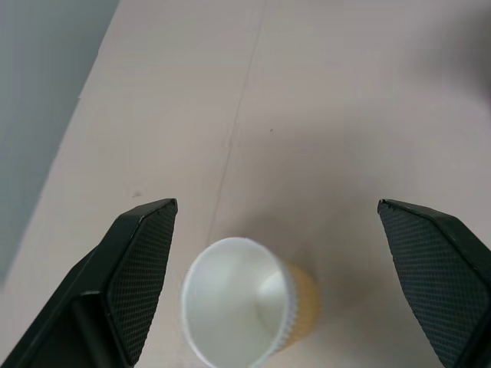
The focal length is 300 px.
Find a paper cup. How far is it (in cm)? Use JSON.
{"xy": [249, 303], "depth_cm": 24.8}
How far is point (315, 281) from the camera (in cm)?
23.8
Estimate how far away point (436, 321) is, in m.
0.074
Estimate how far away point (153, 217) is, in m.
0.079
